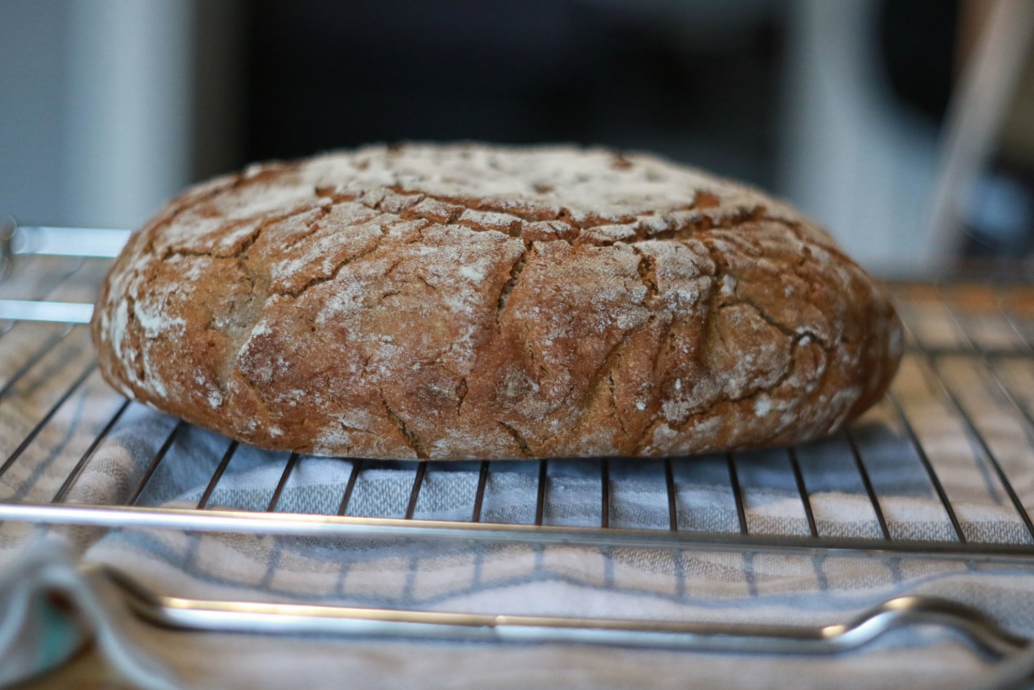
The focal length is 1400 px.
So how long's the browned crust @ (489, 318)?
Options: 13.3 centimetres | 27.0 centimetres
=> 27.0 centimetres
